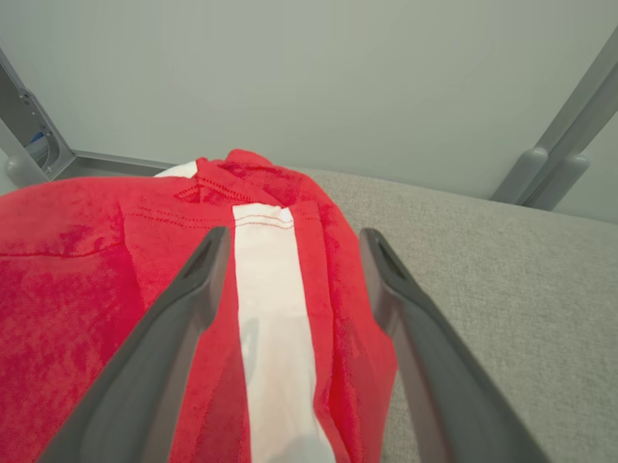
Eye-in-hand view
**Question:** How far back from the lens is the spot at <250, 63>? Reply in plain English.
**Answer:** Somewhere near 47.7 cm.

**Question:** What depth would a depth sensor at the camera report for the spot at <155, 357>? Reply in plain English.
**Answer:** It's about 6.1 cm away.

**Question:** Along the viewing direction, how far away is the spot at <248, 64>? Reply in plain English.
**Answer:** The camera is 47.9 cm from the spot at <248, 64>.

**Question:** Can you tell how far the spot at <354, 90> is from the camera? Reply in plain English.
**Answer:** Close to 48.1 cm.

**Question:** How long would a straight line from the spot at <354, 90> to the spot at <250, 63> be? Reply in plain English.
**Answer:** About 16.7 cm.

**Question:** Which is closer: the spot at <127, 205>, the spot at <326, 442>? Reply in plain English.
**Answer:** The spot at <326, 442> is closest.

